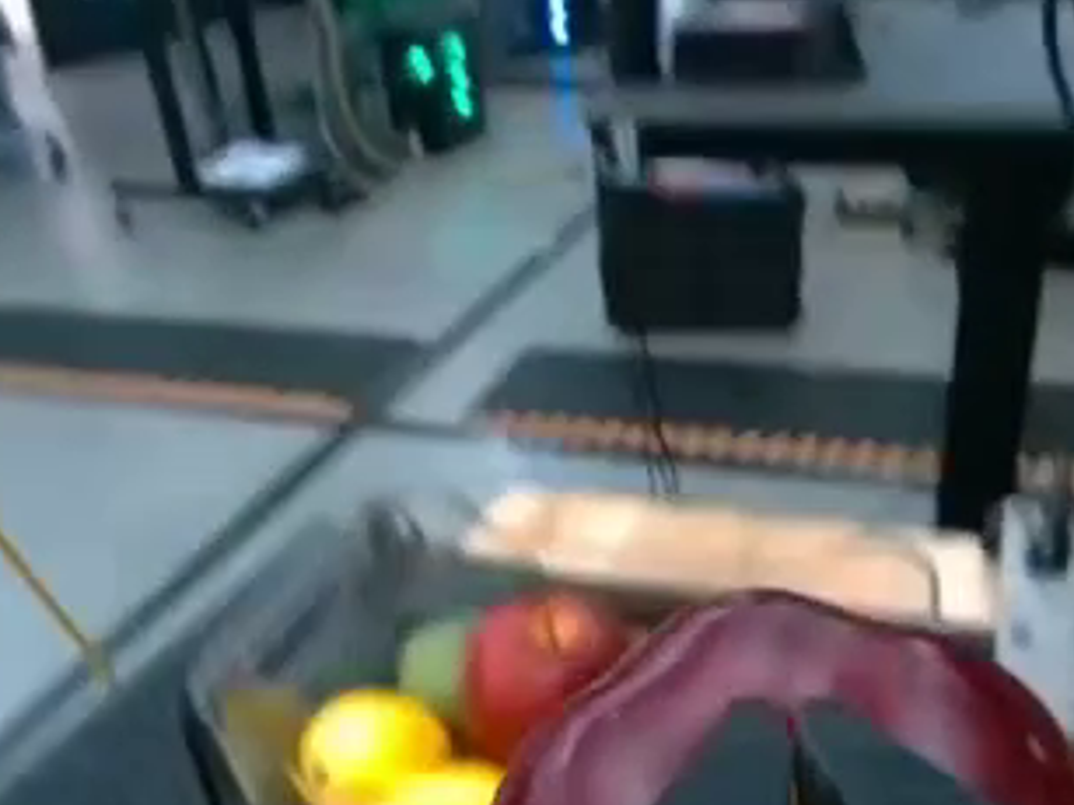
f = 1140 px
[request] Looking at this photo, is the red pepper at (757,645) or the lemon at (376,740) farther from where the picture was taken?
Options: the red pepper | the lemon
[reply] the lemon
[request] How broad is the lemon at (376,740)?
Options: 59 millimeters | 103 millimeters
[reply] 59 millimeters
